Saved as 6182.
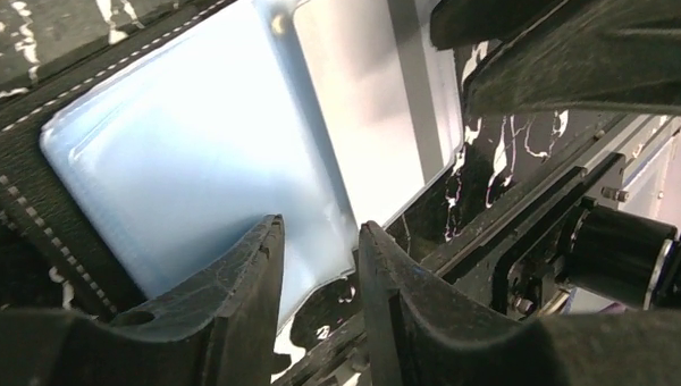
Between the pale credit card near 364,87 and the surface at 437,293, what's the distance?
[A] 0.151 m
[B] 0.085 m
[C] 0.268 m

B

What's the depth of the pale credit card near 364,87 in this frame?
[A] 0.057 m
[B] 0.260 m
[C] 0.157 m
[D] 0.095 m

C

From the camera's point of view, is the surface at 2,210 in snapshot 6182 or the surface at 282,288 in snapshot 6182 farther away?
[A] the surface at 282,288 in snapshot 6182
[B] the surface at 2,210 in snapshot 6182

A

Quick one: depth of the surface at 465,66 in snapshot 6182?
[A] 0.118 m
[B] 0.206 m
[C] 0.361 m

B

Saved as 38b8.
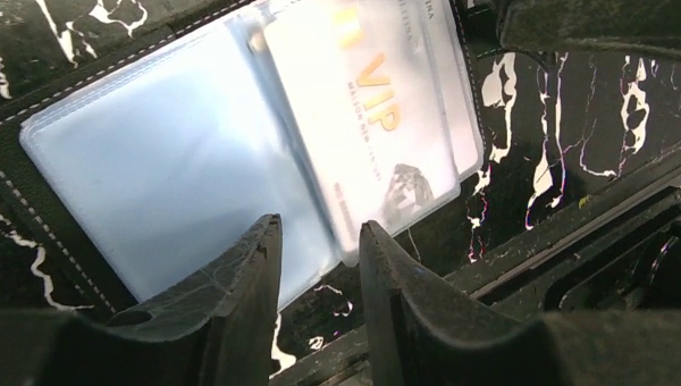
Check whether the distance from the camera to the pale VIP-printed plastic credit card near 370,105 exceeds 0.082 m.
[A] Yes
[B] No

A

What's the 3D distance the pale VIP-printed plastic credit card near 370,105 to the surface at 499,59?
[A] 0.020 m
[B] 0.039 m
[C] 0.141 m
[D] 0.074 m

D

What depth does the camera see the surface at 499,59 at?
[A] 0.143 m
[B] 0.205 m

B

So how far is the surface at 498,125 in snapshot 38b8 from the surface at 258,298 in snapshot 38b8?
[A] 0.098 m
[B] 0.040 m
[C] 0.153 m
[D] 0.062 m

C

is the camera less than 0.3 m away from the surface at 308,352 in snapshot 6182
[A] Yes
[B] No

A

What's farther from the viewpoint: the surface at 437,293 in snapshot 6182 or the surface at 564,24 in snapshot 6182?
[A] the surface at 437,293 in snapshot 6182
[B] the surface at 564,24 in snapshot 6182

B

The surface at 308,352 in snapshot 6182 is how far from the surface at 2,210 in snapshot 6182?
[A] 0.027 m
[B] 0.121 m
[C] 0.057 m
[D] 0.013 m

B

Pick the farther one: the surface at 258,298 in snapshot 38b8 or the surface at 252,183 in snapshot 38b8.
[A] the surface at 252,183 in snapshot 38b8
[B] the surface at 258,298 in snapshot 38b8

A

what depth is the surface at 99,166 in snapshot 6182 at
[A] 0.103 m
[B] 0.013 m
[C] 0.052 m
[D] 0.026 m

A

